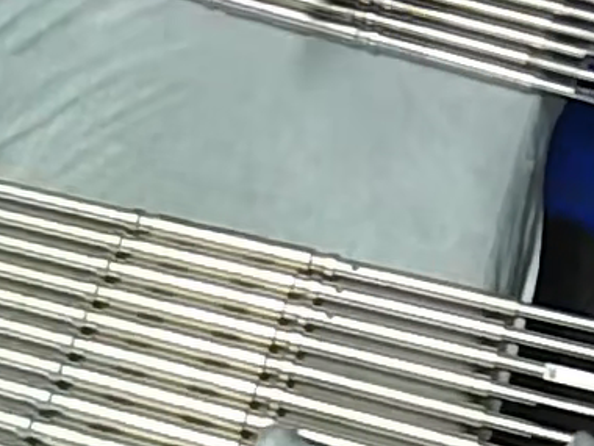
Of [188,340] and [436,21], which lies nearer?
[188,340]

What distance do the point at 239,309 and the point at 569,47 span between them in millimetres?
168

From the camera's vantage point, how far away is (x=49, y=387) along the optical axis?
1.056 ft

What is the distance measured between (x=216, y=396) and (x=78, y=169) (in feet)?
0.360

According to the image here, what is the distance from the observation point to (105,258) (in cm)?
34.4

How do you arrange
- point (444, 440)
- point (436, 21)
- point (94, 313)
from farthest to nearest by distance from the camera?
point (436, 21) > point (94, 313) > point (444, 440)

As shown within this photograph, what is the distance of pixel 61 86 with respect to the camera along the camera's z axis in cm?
38.8

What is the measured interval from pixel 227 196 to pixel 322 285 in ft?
0.173

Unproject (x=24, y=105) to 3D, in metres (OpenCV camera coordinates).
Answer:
(-0.109, -0.047, 0.384)

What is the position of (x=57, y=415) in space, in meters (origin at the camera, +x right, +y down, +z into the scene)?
(-0.078, 0.063, 0.317)

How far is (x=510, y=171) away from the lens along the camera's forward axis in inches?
13.92

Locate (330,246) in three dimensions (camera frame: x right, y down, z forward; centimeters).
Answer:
(1.2, 0.8, 34.0)

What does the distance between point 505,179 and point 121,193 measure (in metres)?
0.145

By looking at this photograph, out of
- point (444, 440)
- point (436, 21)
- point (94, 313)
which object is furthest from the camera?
point (436, 21)

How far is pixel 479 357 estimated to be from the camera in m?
0.313

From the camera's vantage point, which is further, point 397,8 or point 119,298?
point 397,8

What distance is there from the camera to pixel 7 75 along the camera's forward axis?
391 millimetres

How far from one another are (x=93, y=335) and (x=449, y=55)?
0.175 metres

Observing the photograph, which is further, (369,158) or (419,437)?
(369,158)

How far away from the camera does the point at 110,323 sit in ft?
1.088

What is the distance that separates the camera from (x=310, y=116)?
368 millimetres

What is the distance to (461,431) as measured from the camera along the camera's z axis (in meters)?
0.303

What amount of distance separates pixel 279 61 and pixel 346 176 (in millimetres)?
63
